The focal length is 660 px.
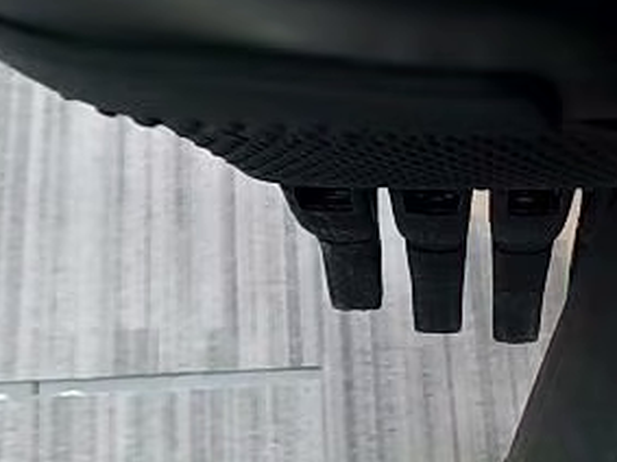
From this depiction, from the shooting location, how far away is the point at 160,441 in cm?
59.6

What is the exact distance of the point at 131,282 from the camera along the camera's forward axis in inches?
25.69

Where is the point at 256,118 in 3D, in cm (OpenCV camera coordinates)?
(-0.5, -1.1, 7.0)

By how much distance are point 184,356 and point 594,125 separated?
588 mm

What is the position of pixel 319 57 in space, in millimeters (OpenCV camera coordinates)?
(1, -14, 58)

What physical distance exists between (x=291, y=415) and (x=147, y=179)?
0.854 ft

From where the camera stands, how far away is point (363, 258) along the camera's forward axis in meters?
0.155

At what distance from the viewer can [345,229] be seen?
139 millimetres

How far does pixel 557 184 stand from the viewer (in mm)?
79

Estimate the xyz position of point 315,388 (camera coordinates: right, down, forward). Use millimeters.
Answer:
(5, 141, 599)

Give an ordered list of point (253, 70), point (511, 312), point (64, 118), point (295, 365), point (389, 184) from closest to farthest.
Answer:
point (253, 70)
point (389, 184)
point (511, 312)
point (295, 365)
point (64, 118)

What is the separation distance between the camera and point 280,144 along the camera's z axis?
0.087 metres

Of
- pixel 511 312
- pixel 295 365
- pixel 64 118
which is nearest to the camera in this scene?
pixel 511 312

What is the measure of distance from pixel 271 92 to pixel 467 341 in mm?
570

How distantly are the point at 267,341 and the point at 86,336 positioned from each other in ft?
0.492

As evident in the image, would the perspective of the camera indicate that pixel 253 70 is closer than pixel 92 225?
Yes

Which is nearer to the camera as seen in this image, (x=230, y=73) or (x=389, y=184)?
(x=230, y=73)

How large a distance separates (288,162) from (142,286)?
57.7cm

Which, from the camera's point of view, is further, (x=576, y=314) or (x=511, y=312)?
(x=511, y=312)

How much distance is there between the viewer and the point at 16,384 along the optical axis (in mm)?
626

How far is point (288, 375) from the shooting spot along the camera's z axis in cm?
60.7

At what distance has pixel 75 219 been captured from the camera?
68.0 cm

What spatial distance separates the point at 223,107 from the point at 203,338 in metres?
0.574
